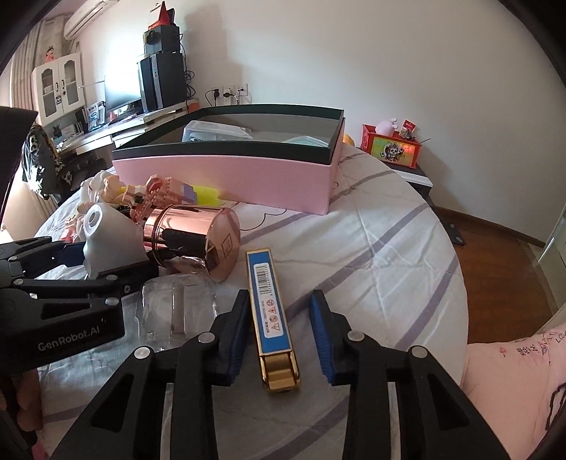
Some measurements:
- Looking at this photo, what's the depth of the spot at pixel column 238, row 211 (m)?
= 0.190
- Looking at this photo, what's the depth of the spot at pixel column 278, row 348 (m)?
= 0.086
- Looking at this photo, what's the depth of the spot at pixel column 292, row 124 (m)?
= 0.349
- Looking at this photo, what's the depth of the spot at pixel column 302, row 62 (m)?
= 0.956
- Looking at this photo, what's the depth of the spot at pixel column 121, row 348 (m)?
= 0.094
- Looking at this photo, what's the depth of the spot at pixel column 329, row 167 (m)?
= 0.155
